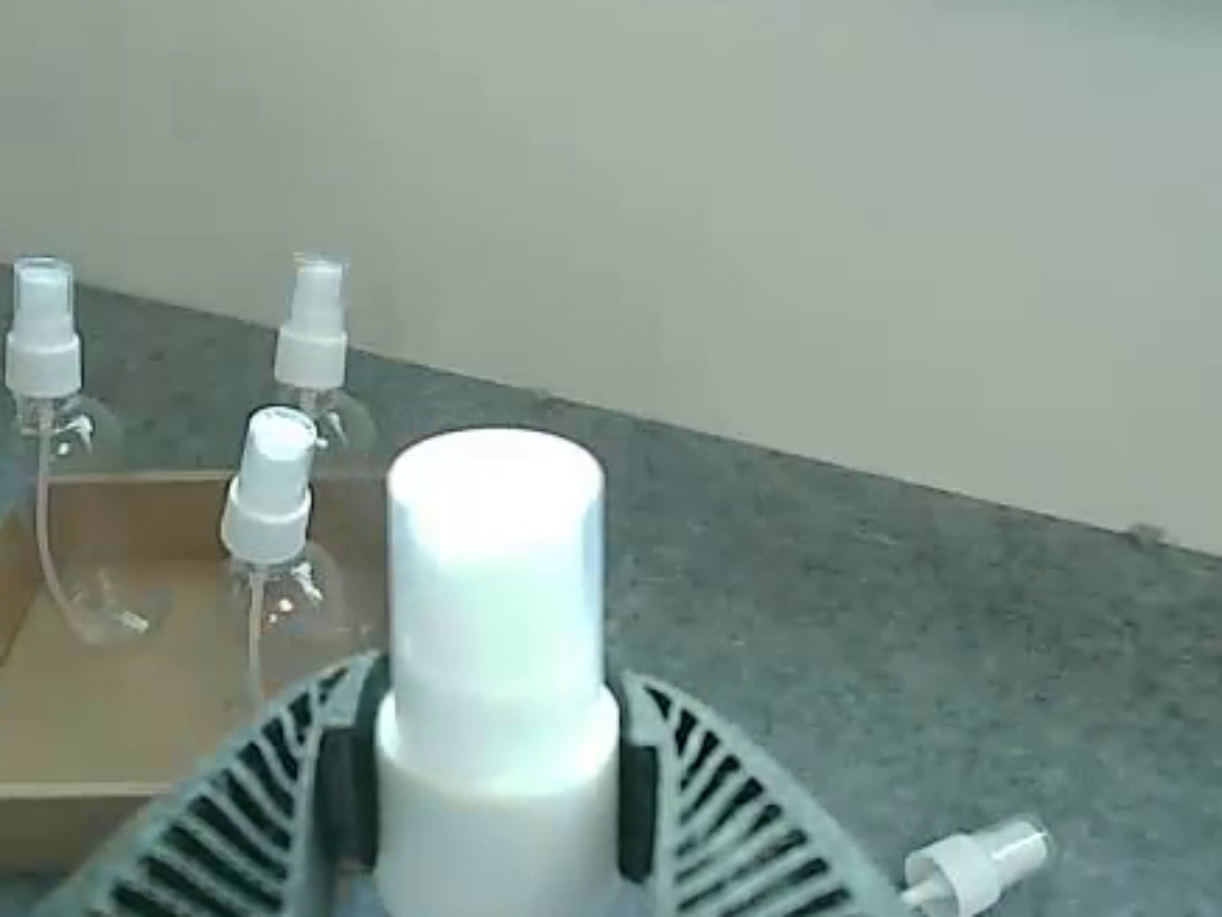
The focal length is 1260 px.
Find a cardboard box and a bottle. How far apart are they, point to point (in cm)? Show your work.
Cardboard box: pixel (29, 741), depth ≈ 42.6 cm
Bottle: pixel (65, 433), depth ≈ 41.6 cm
Offset in the image plane ≈ 10.5 cm
Depth offset = 42.6 − 41.6 = 1.0 cm
Distance = √(offset in the image plane² + depth offset²) = √(10.5² + 1.0²) = 10.5 cm
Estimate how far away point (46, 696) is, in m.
0.441
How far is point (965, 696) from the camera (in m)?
0.433
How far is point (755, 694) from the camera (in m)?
0.436
